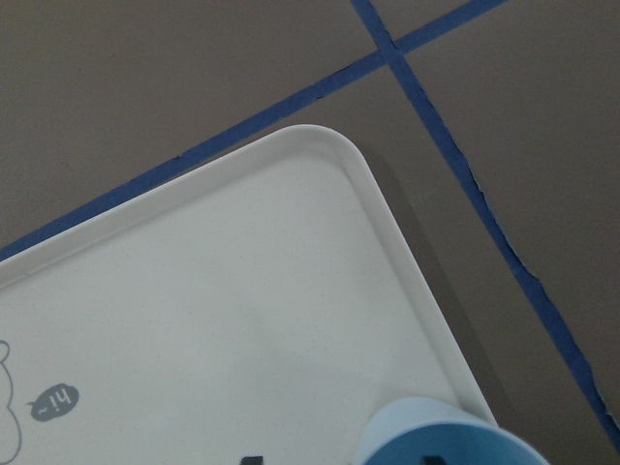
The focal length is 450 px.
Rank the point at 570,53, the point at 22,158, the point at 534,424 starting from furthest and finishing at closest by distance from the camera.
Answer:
the point at 22,158 > the point at 570,53 > the point at 534,424

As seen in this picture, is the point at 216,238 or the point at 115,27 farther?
the point at 115,27

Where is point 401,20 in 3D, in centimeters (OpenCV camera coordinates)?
(5.2, -12.1, 25.5)

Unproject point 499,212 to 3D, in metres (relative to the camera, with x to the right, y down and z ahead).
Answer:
(0.099, -0.012, 0.236)

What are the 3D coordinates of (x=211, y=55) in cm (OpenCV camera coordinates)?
(-5.8, -10.5, 26.3)

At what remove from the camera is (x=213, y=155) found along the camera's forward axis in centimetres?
25.5

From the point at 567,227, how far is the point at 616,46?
0.105 metres

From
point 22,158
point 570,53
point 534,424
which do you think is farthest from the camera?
point 22,158

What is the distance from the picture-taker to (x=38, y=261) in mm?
250

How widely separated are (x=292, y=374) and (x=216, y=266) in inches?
2.74

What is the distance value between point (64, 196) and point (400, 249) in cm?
19.2

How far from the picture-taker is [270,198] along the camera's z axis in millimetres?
246

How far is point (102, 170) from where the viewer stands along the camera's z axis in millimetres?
259

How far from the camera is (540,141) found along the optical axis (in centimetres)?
23.9

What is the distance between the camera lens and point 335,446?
0.741ft

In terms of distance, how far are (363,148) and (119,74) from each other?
0.151m

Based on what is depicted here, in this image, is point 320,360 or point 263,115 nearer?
point 320,360

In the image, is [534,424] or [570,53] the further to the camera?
[570,53]

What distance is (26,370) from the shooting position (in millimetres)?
245

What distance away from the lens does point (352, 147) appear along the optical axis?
0.765 ft

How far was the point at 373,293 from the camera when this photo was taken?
0.769 feet

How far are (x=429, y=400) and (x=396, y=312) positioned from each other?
4.5 cm
